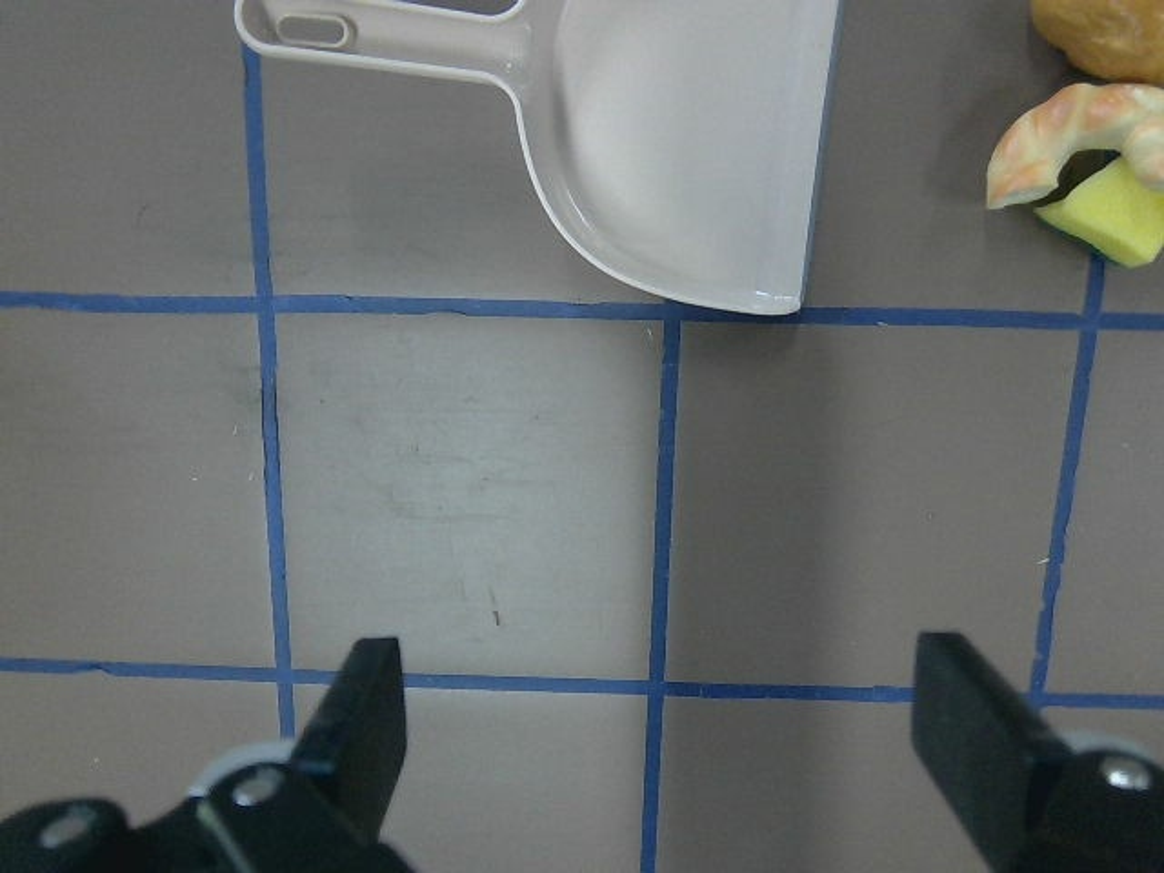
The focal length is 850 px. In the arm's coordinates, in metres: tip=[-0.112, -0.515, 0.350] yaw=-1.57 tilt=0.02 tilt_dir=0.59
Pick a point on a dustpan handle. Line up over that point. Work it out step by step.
Dustpan handle: pixel (382, 35)
Going straight down, the gripper lands at: (635, 387)
Error right in the picture ≈ -0.115 m
Error up in the picture ≈ 0.176 m
Picture right, in the arm's axes = (cos(yaw), sin(yaw)) = (cos(-1.57), sin(-1.57)) = (0.001, -1.000)
Picture up, in the arm's axes = (-sin(yaw), cos(yaw)) = (1.000, 0.001)
Move = error right × picture right + error up × picture up = -0.115 × (0.001, -1.000) + 0.176 × (1.000, 0.001) = (0.176, 0.115) m
Goal = tip + move = (-0.112, -0.515) + (0.176, 0.115) = (0.064, -0.400) m
Length of the move = √(0.176² + 0.115²) = 0.210 m
Lined up to begin with (within 0.02 m)? 0.210 ≥ 0.02, so no
